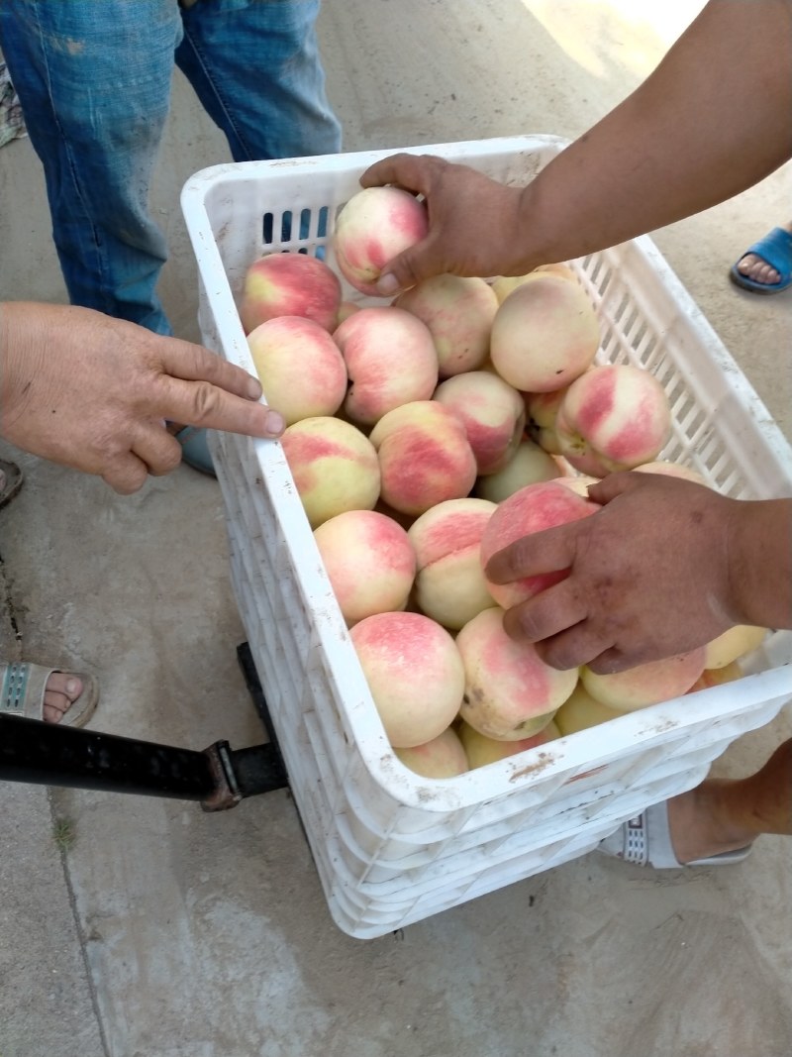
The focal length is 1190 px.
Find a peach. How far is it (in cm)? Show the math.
Pixel: (410, 675)
Edge pixels: (388, 613), (432, 738)
Size in pixels = sqrt((432 - 388)^2 + (738 - 613)^2) = 133 px
True size: about 8.5 cm
Distance = focal length * true size / size in pixels = 1190 * 8.5 / 133 = 76.1 cm
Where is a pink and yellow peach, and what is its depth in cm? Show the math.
Pixel: (507, 681)
Edge pixels: (469, 621), (539, 729)
Size in pixels = sqrt((539 - 469)^2 + (729 - 621)^2) = 129 px
True size: about 8.4 cm
Distance = focal length * true size / size in pixels = 1190 * 8.4 / 129 = 77.5 cm
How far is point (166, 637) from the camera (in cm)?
123.1
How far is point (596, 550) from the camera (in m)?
0.718
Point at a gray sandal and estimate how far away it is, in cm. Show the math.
Pixel: (657, 842)
Edge pixels: (605, 837), (745, 857)
Size in pixels = sqrt((745 - 605)^2 + (857 - 837)^2) = 141 px
True size: about 13.7 cm
Distance = focal length * true size / size in pixels = 1190 * 13.7 / 141 = 115.6 cm
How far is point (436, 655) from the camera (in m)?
0.770
